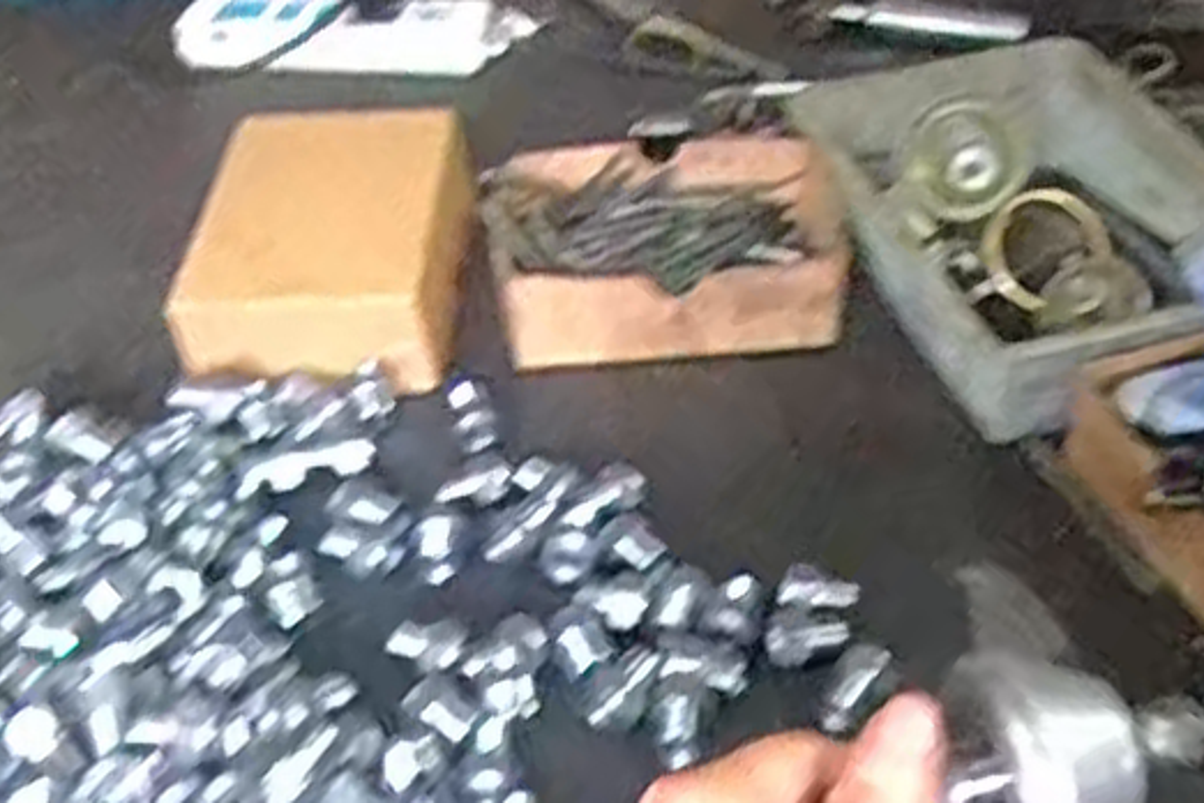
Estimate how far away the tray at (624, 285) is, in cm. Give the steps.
Endpoints: (490, 265), (846, 237)
Physical size ~ 18.1 cm
Apparent size = sqrt((846 - 490)**2 + (265 - 237)**2) = 357 px
Focal length ~ 1460 px
Distance = focal length * physical size / apparent size = 1460 * 18.1 / 357 = 74.0 cm
